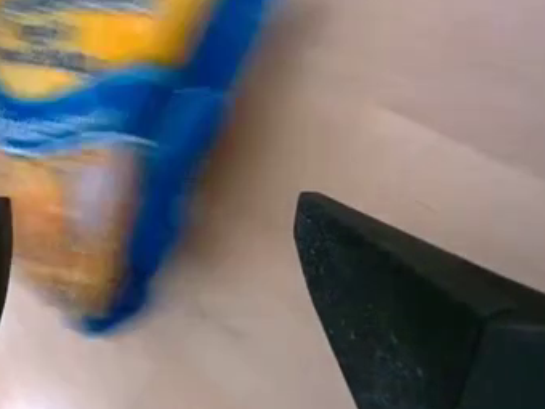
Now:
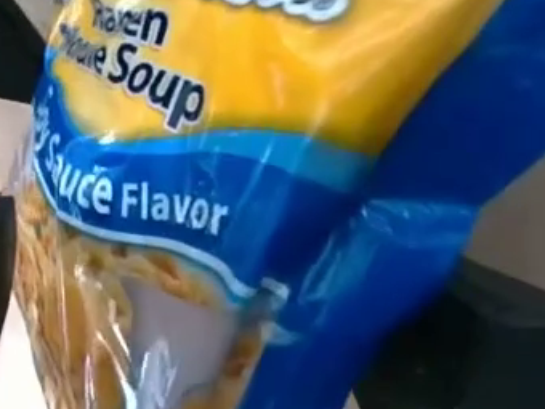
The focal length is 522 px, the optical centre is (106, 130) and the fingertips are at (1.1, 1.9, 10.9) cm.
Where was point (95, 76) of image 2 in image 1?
[24, 65]
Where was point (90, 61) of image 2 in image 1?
[19, 57]
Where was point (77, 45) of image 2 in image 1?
[8, 51]
